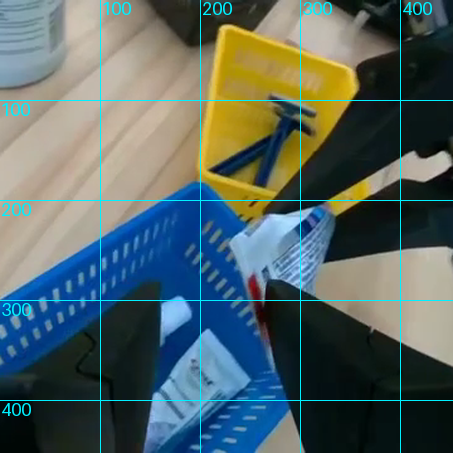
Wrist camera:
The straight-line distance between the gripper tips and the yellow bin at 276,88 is 27.5 cm.
